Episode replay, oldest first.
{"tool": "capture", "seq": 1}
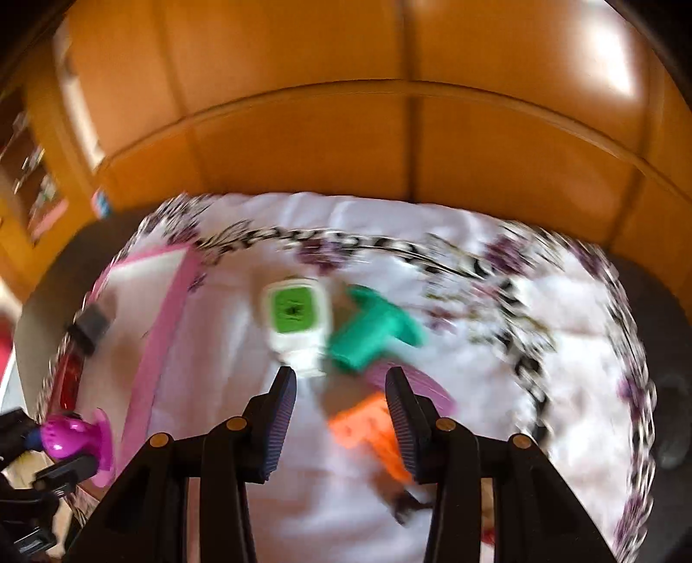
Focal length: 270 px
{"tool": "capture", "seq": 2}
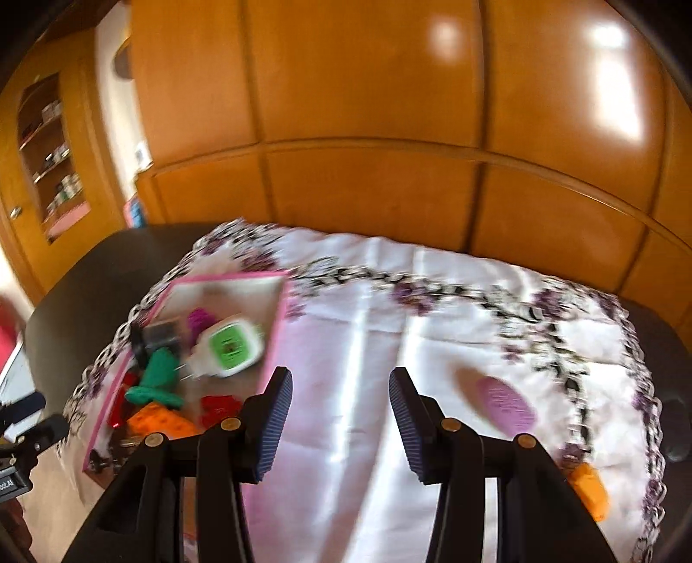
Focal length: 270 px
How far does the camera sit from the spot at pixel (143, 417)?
Looks like 18.3 cm.
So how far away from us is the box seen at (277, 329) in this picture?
Around 26.1 cm.
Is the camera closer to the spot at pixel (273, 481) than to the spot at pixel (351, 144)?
Yes
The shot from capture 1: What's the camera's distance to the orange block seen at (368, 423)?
Around 15.1 cm.
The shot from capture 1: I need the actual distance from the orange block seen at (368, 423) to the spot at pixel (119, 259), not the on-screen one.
49.2 cm
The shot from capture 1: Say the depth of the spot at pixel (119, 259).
I'd say 35.7 cm.
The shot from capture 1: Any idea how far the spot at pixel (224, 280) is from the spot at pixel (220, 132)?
I get 29.2 cm.
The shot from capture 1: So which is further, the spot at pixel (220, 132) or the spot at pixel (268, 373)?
The spot at pixel (220, 132) is further.
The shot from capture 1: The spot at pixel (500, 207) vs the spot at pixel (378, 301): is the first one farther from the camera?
Yes
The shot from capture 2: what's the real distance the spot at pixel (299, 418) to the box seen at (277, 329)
Just about 9.0 cm.
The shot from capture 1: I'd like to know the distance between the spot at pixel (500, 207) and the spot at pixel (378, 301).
I get 29.3 cm.
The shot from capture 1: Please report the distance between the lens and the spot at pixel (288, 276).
Maybe 27.0 cm.
